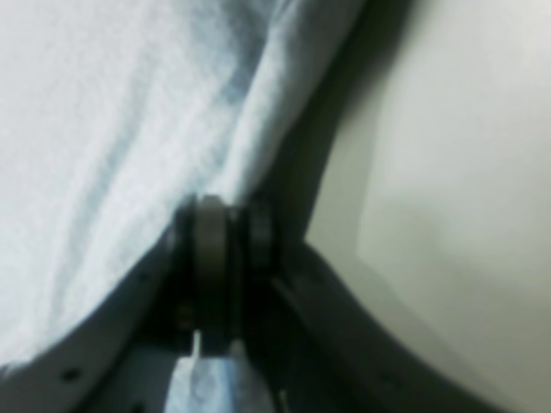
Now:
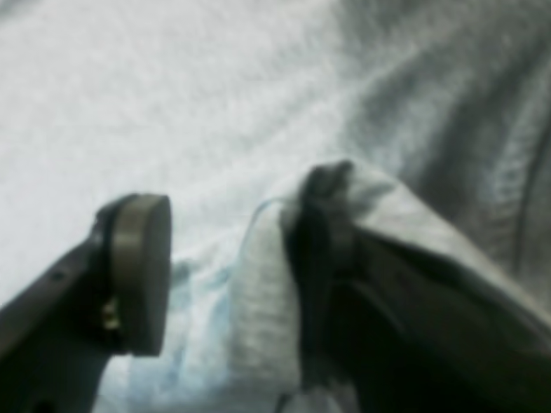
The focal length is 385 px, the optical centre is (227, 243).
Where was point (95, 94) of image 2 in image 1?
[37, 116]
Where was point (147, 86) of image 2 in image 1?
[66, 91]
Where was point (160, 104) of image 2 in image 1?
[75, 100]
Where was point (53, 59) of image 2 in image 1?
[10, 106]
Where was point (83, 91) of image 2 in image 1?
[30, 119]
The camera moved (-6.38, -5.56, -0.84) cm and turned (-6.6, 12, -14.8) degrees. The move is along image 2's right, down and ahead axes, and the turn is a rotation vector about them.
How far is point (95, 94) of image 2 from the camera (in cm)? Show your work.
Match in image 1: (37, 116)
Lens distortion: small
With the camera's turn undone = (37, 116) rotated by (6.6, -12, 14.8) degrees = (-36, -22)
Shift in x = -36 − 95 = -131 px
Pixels from centre = -36 − 227 = -263 px
Depth = (focal length × move right − pixels from centre × move ahead) ÷ shift = (385 × (-6.38) − (-263) × (-0.84)) ÷ (-131) = (-2456.3 − 220.92) ÷ (-131) = -2677.22 ÷ (-131) = 20.4 cm
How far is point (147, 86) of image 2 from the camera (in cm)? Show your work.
Match in image 1: (66, 91)
Lens distortion: small
With the camera's turn undone = (66, 91) rotated by (6.6, -12, 14.8) degrees = (8, -39)
Shift in x = 8 − 147 = -139 px
Pixels from centre = 8 − 227 = -219 px
Depth = (focal length × move right − pixels from centre × move ahead) ÷ shift = (385 × (-6.38) − (-219) × (-0.84)) ÷ (-139) = (-2456.3 − 183.96) ÷ (-139) = -2640.26 ÷ (-139) = 19.0 cm
